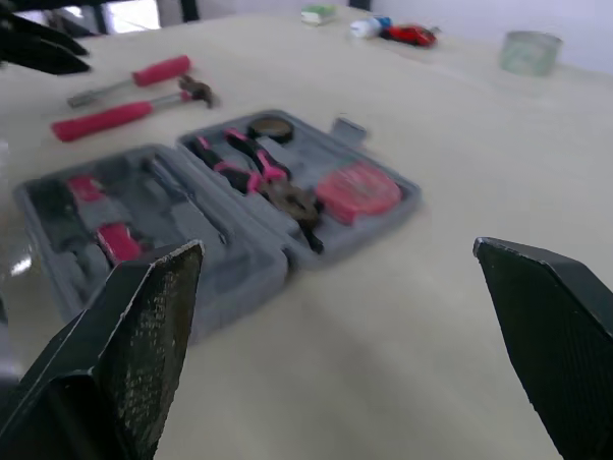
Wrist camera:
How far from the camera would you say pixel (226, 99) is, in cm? 46.7 centimeters
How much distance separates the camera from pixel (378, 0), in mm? 904 millimeters
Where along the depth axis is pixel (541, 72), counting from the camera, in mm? 542 millimeters
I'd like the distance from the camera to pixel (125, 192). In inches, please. 12.3 inches
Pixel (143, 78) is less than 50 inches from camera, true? yep
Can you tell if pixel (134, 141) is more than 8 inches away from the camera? yep
